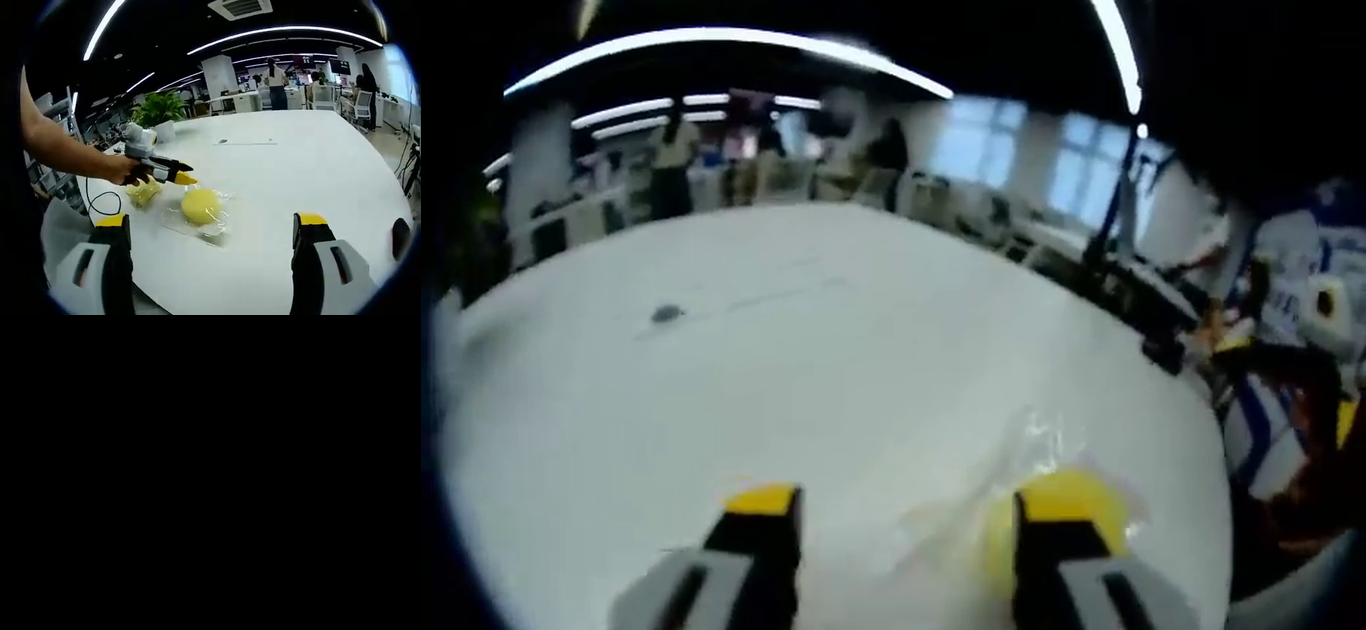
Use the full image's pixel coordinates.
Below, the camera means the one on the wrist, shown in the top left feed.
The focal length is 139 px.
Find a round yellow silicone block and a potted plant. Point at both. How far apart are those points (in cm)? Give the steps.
Round yellow silicone block: at (200, 204), depth ≈ 26.1 cm
Potted plant: at (160, 108), depth ≈ 77.2 cm
Offset across the image ≈ 48.5 cm
Depth offset = 77.2 - 26.1 = 51.1 cm
Total distance = √(offset across the image² + depth offset²) = √(48.5² + 51.1²) = 70.5 cm
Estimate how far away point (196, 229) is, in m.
0.249
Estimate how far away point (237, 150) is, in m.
0.514
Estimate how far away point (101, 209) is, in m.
0.359
